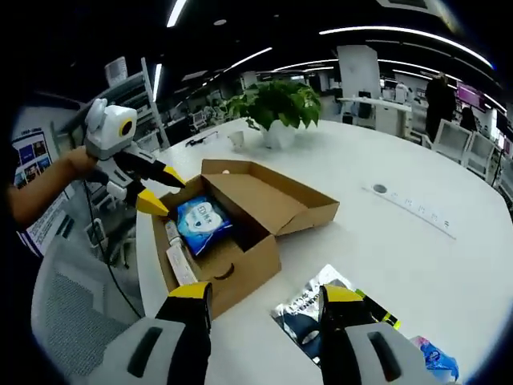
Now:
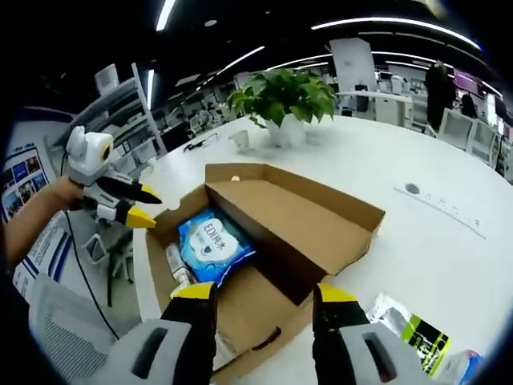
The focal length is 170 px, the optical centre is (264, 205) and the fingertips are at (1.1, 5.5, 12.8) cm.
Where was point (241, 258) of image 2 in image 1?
[221, 229]
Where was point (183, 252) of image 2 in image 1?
[179, 226]
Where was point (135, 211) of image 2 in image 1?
[145, 194]
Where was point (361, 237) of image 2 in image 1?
[313, 218]
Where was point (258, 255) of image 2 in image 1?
[235, 229]
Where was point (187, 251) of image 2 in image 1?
[182, 225]
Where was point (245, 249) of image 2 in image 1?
[225, 223]
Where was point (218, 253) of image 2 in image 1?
[205, 226]
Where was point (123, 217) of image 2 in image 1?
[132, 199]
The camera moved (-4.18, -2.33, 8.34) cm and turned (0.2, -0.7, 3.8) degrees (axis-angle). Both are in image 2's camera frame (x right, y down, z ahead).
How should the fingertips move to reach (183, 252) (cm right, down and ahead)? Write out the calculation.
In image 1: (179, 226)
Lens distortion: too large to triangulate
Depth by eye: about 27.6 cm
Right of the camera: about -14.8 cm
Down from the camera: about 8.4 cm
Offset = (right, down, depth) - fingertips = (-14.8, 8.4, 27.6) - (1.1, 5.5, 12.8) = (-15.9, 2.9, 14.8) cm
Between the fingers? no
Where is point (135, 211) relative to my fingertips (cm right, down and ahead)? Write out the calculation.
In image 1: (145, 194)
Lens distortion: too large to triangulate
Depth by eye: about 19.4 cm
Right of the camera: about -18.6 cm
Down from the camera: about 0.8 cm
Offset = (right, down, depth) - fingertips = (-18.6, 0.8, 19.4) - (1.1, 5.5, 12.8) = (-19.7, -4.7, 6.6) cm
Between the fingers? no
